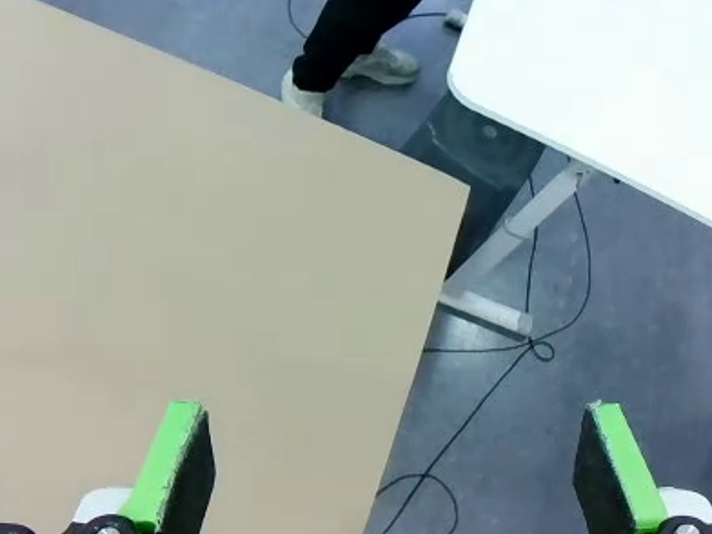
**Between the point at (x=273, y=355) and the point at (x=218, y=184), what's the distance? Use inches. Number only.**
8.3

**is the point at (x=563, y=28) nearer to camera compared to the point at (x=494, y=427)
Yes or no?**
Yes.

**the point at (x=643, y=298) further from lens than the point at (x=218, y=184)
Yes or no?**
Yes.

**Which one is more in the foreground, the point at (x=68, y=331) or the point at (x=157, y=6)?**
point at (x=68, y=331)

